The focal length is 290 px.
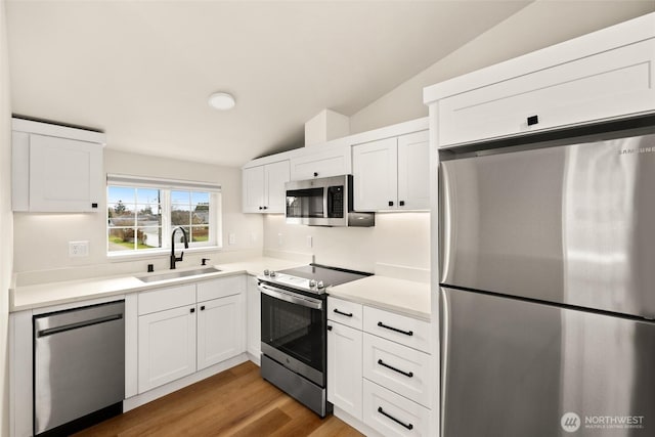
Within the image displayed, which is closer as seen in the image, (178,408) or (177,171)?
(178,408)

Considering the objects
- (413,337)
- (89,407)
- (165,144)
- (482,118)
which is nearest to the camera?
(482,118)

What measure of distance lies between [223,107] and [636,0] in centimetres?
257

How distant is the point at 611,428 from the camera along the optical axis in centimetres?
105

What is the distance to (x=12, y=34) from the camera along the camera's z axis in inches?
60.1

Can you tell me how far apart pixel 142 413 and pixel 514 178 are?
2858mm

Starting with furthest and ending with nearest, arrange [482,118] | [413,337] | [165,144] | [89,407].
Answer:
[165,144] → [89,407] → [413,337] → [482,118]

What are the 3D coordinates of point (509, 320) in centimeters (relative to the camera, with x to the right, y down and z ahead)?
(77, 44, 123)

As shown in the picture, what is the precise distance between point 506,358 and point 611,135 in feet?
3.41

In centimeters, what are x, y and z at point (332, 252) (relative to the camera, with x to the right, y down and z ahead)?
(5, 34, 296)

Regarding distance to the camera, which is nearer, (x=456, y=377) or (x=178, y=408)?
(x=456, y=377)

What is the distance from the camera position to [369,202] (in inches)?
88.8

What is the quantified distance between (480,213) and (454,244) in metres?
0.18

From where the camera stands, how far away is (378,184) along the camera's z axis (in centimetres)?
220

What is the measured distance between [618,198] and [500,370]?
2.68 ft

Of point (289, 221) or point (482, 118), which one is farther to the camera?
point (289, 221)

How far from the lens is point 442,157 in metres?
1.53

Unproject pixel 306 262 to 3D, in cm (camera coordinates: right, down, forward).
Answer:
(-23, 48, 318)

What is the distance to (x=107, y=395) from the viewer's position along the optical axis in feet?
6.73

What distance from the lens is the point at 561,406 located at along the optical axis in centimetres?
112

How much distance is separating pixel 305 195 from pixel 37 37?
1.90m

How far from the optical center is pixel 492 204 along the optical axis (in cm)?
128

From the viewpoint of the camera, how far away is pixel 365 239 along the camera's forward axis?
8.75ft
